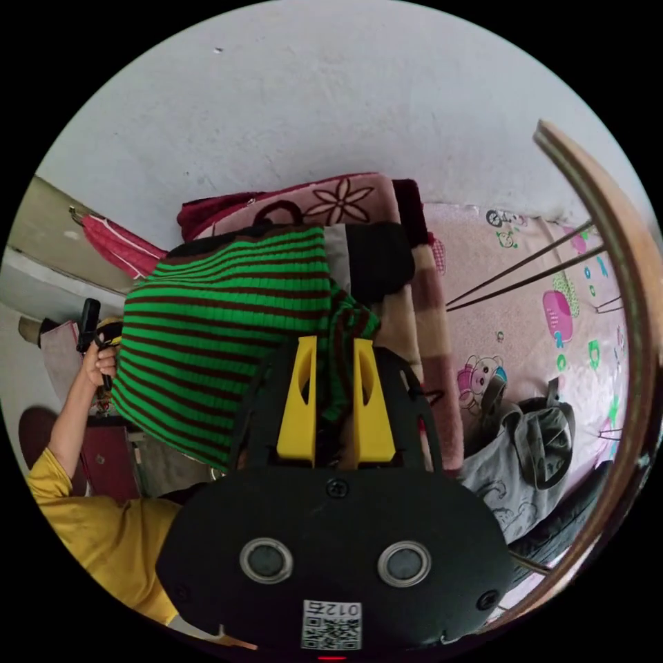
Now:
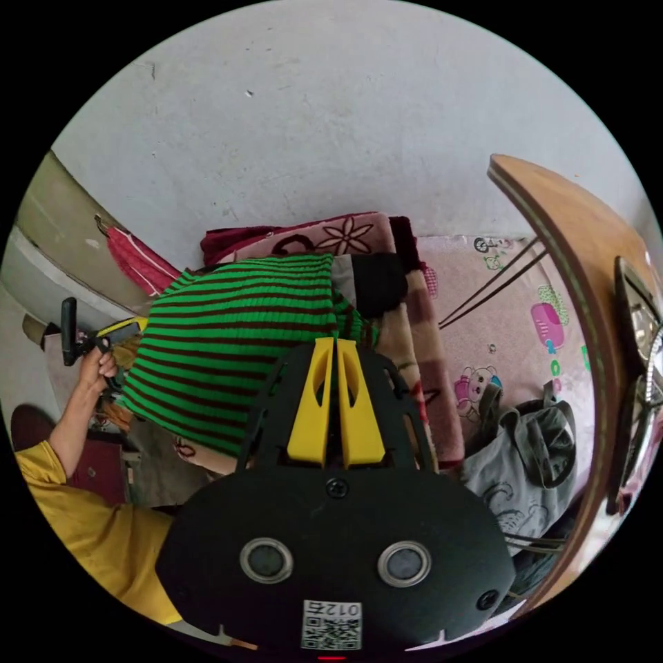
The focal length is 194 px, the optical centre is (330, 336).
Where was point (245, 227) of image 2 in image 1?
[223, 196]
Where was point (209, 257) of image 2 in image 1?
[187, 232]
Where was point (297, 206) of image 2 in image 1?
[282, 167]
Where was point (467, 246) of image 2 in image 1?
[479, 218]
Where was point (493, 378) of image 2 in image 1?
[498, 369]
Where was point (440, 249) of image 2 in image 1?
[448, 219]
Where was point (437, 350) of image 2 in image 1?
[444, 343]
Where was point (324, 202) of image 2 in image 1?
[314, 161]
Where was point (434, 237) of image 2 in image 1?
[442, 205]
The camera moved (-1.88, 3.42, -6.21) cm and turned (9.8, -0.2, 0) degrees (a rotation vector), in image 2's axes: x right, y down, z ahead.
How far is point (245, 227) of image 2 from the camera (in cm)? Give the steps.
Match in image 1: (223, 196)
Lens distortion: too large to triangulate
Estimated depth ≈ 50.0 cm
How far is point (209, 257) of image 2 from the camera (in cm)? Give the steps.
Match in image 1: (187, 232)
Lens distortion: too large to triangulate
Estimated depth ≈ 52.1 cm
